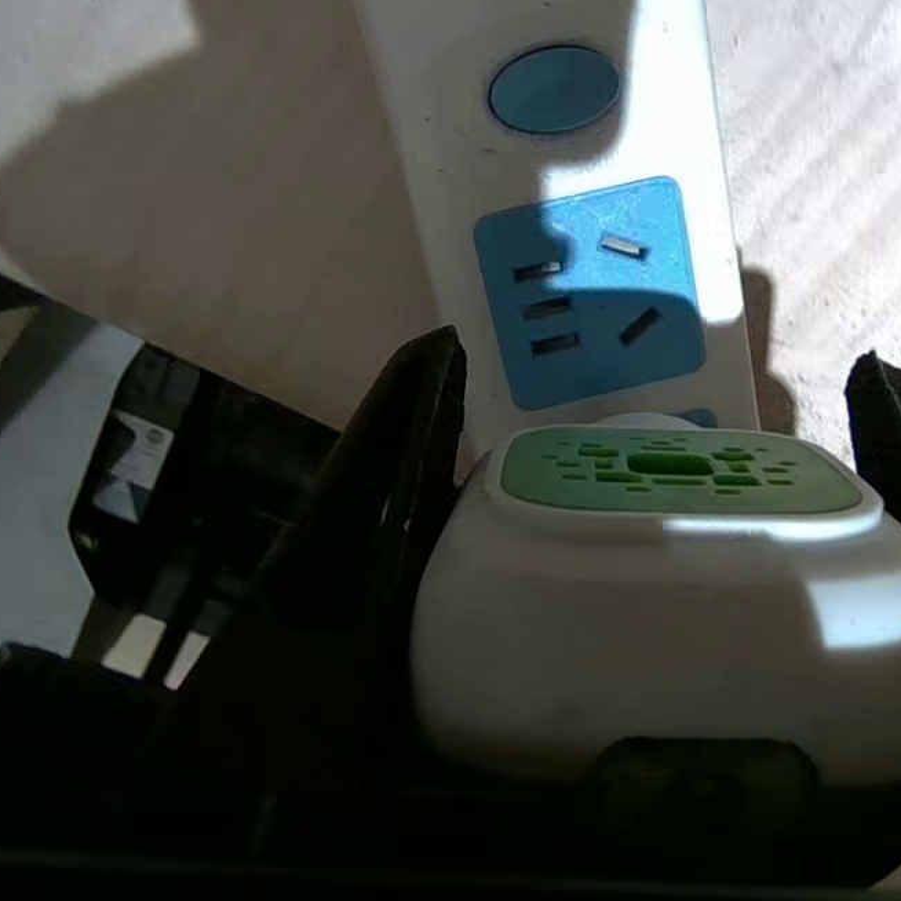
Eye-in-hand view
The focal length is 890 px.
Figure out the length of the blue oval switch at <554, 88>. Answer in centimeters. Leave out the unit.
2.1
